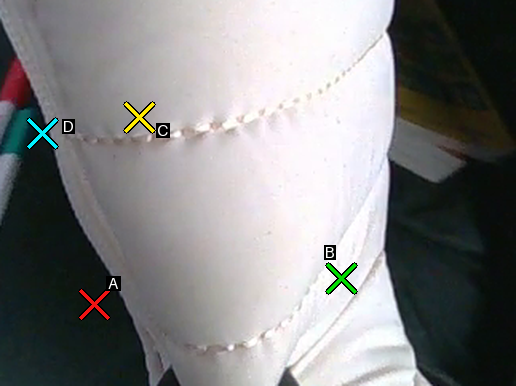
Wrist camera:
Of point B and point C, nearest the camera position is point C.
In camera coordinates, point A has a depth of 0.333m.
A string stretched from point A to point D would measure 0.100m.
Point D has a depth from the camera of 0.346m.
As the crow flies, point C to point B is 0.054m.
